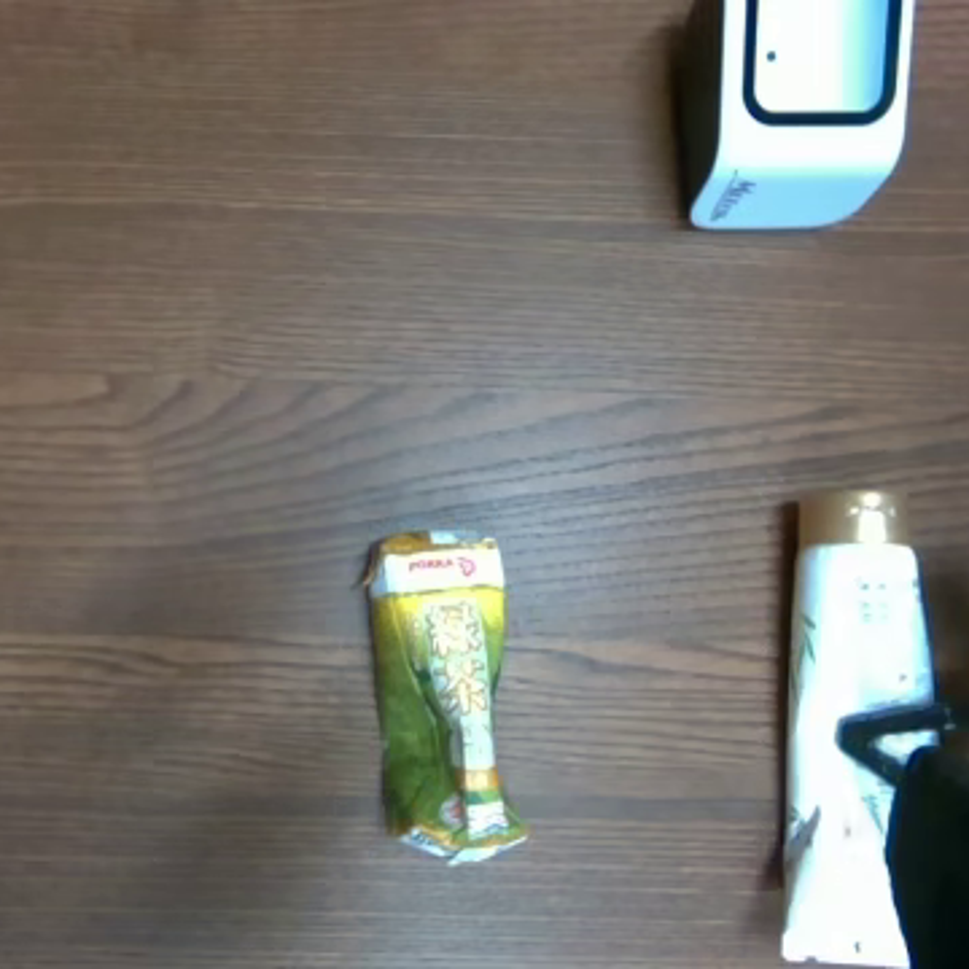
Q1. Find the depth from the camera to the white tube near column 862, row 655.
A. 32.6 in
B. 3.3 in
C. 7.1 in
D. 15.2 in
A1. D

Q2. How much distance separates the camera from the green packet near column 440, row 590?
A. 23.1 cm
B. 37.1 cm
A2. B

